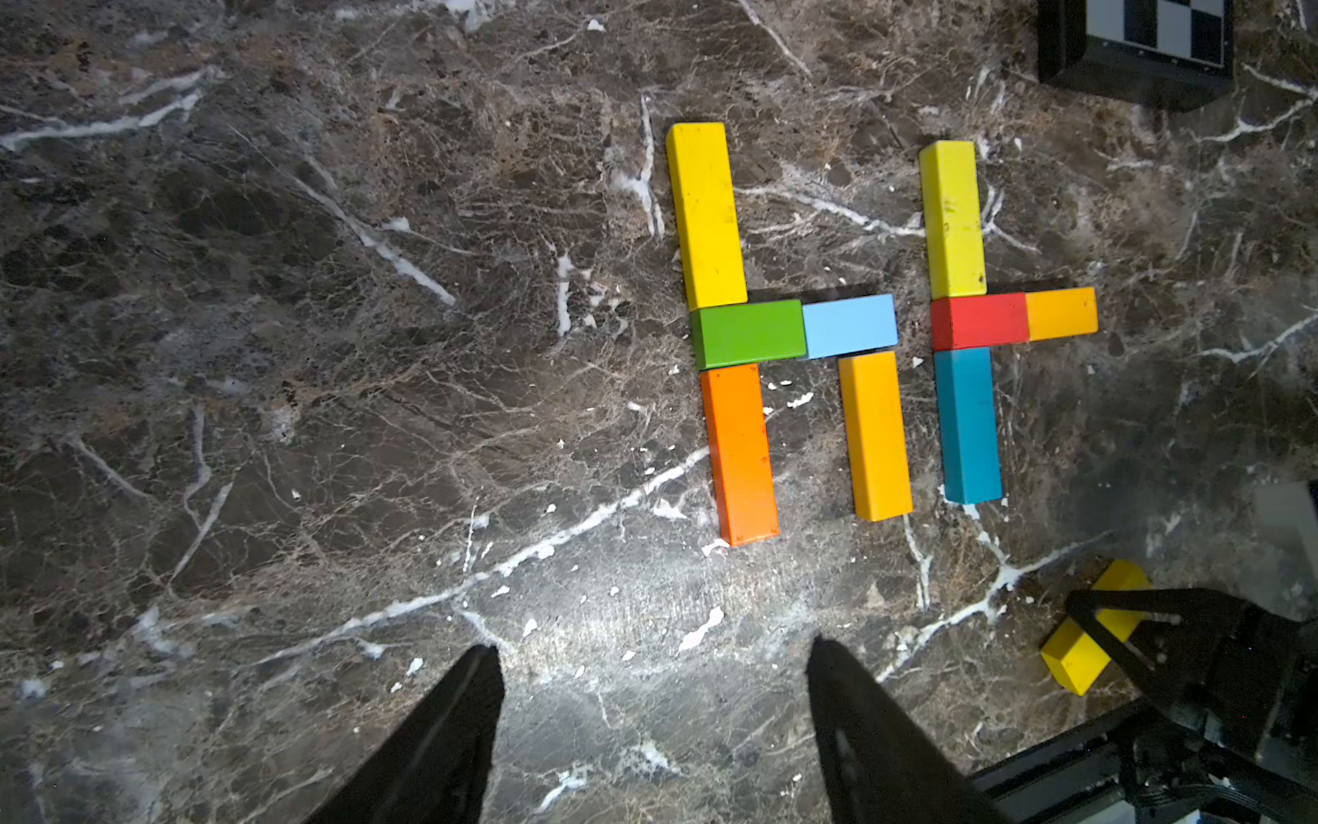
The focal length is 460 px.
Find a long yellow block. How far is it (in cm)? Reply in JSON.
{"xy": [954, 235], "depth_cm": 28.3}
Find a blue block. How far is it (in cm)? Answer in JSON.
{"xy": [963, 367], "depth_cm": 28.5}
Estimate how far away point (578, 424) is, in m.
0.240
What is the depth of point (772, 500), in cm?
25.1
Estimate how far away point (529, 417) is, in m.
0.234
